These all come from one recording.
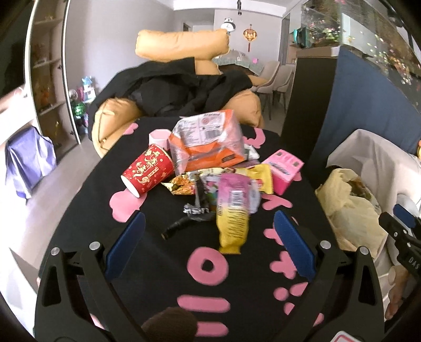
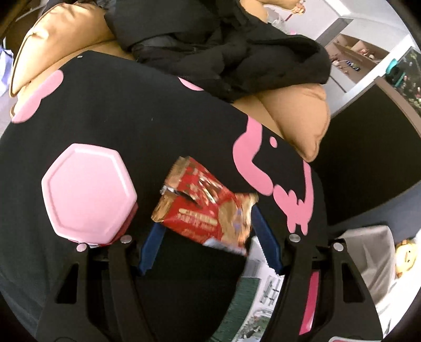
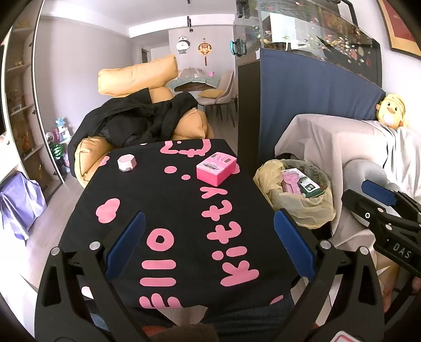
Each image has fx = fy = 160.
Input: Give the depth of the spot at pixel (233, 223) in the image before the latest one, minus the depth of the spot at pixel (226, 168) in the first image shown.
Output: -17.0 centimeters
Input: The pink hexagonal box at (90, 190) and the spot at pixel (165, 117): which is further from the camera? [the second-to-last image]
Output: The spot at pixel (165, 117)
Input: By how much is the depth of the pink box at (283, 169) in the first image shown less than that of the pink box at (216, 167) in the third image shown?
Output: 12.9 centimeters
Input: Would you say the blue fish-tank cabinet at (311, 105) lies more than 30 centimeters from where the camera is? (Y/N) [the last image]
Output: Y
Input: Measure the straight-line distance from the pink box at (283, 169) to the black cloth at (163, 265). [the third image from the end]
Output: 28.5 centimeters
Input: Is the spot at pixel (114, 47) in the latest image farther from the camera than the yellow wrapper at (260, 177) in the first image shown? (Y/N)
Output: Y
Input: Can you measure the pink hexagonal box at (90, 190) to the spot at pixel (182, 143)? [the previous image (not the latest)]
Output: 10.2 centimeters
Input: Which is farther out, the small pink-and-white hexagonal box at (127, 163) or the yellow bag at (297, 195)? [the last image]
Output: The small pink-and-white hexagonal box
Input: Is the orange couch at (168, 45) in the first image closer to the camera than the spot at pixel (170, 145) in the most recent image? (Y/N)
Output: N
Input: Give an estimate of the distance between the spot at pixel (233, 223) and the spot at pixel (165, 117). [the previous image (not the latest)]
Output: 12.1 centimeters
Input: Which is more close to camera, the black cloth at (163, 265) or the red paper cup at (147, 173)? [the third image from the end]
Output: The black cloth
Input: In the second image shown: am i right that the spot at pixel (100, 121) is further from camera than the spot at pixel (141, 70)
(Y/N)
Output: N
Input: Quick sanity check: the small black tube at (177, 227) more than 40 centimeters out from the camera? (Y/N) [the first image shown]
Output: N
